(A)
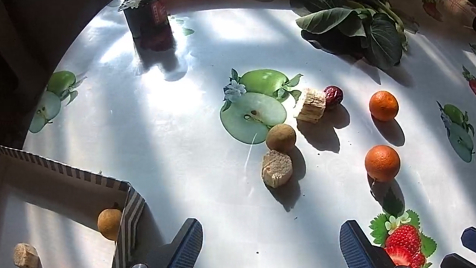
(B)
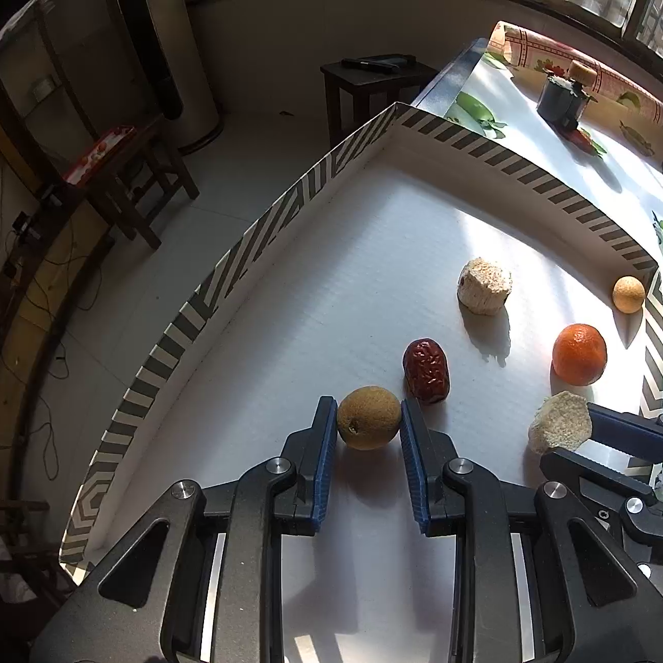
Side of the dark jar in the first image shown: left.
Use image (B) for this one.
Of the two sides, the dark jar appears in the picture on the right.
